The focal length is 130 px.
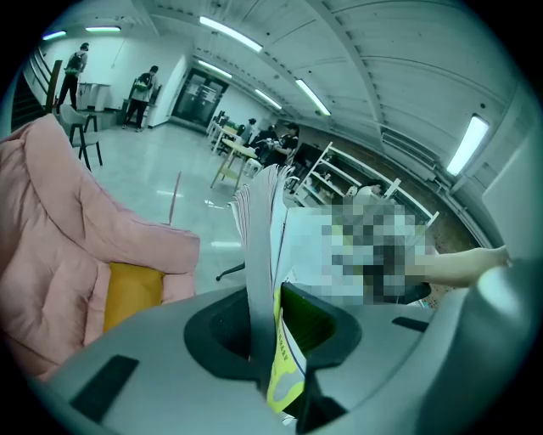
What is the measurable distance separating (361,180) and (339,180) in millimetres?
576

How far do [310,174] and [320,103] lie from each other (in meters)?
1.915

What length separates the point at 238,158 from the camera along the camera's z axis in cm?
437.3

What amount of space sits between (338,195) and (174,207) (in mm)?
3201

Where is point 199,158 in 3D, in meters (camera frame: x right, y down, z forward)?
(-1.617, -1.375, 2.528)

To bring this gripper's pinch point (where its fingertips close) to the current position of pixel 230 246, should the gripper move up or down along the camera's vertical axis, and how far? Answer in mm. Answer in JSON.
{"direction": "down", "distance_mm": 229}

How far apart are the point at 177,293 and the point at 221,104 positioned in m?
6.619

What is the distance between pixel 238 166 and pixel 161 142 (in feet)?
7.017

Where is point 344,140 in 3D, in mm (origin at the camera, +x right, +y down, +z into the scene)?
(2331, -2510, 3394)

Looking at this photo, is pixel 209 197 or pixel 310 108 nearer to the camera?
pixel 209 197

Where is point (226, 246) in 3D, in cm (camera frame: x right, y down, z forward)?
(-44.7, 27.7, 121.8)

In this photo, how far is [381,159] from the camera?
8.502 feet

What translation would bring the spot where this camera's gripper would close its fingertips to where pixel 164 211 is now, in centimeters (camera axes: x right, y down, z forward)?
(-109.8, -13.4, 97.3)

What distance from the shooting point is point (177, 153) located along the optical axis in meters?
2.172

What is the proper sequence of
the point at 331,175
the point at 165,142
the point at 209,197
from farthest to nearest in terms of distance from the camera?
the point at 331,175
the point at 165,142
the point at 209,197

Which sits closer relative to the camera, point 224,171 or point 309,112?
point 224,171

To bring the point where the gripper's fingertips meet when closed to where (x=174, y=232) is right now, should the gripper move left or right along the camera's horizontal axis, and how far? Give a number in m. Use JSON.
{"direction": "left", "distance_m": 0.318}

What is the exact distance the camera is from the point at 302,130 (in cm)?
462.5

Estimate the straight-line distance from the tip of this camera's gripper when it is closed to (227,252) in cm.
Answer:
117.6

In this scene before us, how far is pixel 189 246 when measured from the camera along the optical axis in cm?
38.8

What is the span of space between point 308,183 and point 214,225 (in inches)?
118.24

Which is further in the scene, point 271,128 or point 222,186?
point 271,128

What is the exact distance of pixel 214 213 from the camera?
4.892 feet

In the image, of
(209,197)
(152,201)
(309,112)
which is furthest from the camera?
(309,112)

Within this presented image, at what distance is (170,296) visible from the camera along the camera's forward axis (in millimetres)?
324

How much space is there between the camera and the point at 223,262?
3.520 feet

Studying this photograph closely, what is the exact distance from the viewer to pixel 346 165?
3222 mm
